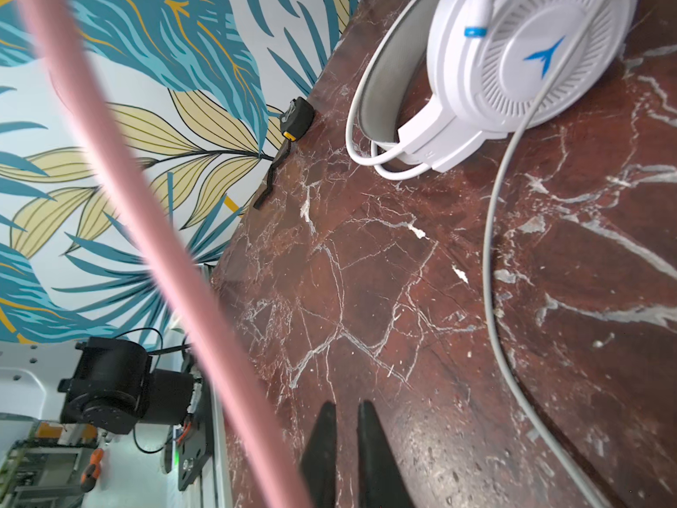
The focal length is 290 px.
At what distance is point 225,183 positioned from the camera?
629 mm

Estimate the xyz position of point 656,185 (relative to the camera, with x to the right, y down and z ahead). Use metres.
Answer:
(0.148, -0.030, 0.133)

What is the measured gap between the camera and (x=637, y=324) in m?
0.124

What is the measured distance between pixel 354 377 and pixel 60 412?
308 mm

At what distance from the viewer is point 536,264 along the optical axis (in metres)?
0.161

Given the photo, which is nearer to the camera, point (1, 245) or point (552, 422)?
point (552, 422)

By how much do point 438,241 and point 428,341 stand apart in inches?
2.66

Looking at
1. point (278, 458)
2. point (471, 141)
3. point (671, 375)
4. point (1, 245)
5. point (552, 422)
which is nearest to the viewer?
point (278, 458)

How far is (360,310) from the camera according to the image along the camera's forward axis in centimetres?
25.3

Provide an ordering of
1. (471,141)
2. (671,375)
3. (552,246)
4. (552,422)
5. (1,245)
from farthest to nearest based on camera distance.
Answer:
(1,245) > (471,141) > (552,246) > (552,422) > (671,375)

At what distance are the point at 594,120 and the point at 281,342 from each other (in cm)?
31.3

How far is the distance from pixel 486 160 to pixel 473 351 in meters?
0.124

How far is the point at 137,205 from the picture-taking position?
0.052m

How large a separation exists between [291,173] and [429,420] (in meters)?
0.396

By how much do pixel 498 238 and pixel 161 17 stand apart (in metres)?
0.601

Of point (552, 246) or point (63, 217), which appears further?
point (63, 217)

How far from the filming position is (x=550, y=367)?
14.2 centimetres

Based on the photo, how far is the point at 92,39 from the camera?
0.456m

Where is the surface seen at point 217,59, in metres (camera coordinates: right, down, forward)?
(-0.218, -0.330, 0.529)

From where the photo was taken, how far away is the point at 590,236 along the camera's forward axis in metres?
0.146

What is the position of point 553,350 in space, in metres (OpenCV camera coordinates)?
(0.105, 0.044, 0.143)

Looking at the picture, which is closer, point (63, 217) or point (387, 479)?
point (387, 479)

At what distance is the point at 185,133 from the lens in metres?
0.560
